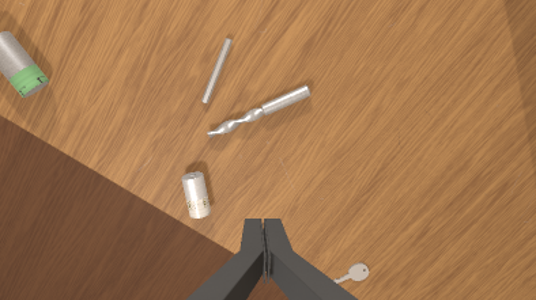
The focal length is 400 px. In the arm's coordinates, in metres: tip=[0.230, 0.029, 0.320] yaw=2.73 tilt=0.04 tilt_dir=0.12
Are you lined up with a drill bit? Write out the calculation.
Drill bit: pixel (263, 110)
Going straight down, the gripper lands at: (258, 103)
Error right in the image ≈ 0.006 m
Error up in the image ≈ -0.005 m
Image right, in the arm's axes = (cos(yaw), sin(yaw)) = (cos(2.73), sin(2.73)) = (-0.916, 0.400)
Image up, in the arm's axes = (-sin(yaw), cos(yaw)) = (-0.400, -0.916)
Move = error right * image right + error up * image up = 0.006 * (-0.916, 0.400) + (-0.005) * (-0.400, -0.916) = (-0.003, 0.007) m
Goal = tip + move = (0.230, 0.029) + (-0.003, 0.007) = (0.227, 0.036) m
Length of the move = sqrt((-0.003)^2 + 0.007^2) = 0.008 m
Lined up (within 0.02 m)? 0.008 < 0.02, so yes
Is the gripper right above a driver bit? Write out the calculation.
Driver bit: pixel (216, 69)
Going straight down, the gripper lands at: (258, 103)
Error right in the image ≈ -0.046 m
Error up in the image ≈ 0.037 m
Image right, in the arm's axes = (cos(yaw), sin(yaw)) = (cos(2.73), sin(2.73)) = (-0.916, 0.400)
Image up, in the arm's axes = (-sin(yaw), cos(yaw)) = (-0.400, -0.916)
Move = error right * image right + error up * image up = -0.046 * (-0.916, 0.400) + 0.037 * (-0.400, -0.916) = (0.027, -0.052) m
Goal = tip + move = (0.230, 0.029) + (0.027, -0.052) = (0.257, -0.023) m
Length of the move = sqrt(0.027^2 + (-0.052)^2) = 0.059 m
Lined up (within 0.02 m)? 0.059 >= 0.02, so no
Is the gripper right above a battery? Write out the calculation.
Battery: pixel (196, 194)
Going straight down, the gripper lands at: (258, 103)
Error right in the image ≈ -0.069 m
Error up in the image ≈ -0.103 m
Image right, in the arm's axes = (cos(yaw), sin(yaw)) = (cos(2.73), sin(2.73)) = (-0.916, 0.400)
Image up, in the arm's axes = (-sin(yaw), cos(yaw)) = (-0.400, -0.916)
Move = error right * image right + error up * image up = -0.069 * (-0.916, 0.400) + (-0.103) * (-0.400, -0.916) = (0.104, 0.067) m
Goal = tip + move = (0.230, 0.029) + (0.104, 0.067) = (0.334, 0.096) m
Length of the move = sqrt(0.104^2 + 0.067^2) = 0.124 m
Lined up (within 0.02 m)? 0.124 >= 0.02, so no
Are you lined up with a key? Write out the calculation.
Key: pixel (354, 273)
Going straight down, the gripper lands at: (258, 103)
Error right in the image ≈ 0.131 m
Error up in the image ≈ -0.219 m
Image right, in the arm's axes = (cos(yaw), sin(yaw)) = (cos(2.73), sin(2.73)) = (-0.916, 0.400)
Image up, in the arm's axes = (-sin(yaw), cos(yaw)) = (-0.400, -0.916)
Move = error right * image right + error up * image up = 0.131 * (-0.916, 0.400) + (-0.219) * (-0.400, -0.916) = (-0.032, 0.253) m
Goal = tip + move = (0.230, 0.029) + (-0.032, 0.253) = (0.198, 0.282) m
Length of the move = sqrt((-0.032)^2 + 0.253^2) = 0.255 m
Lined up (within 0.02 m)? 0.255 >= 0.02, so no
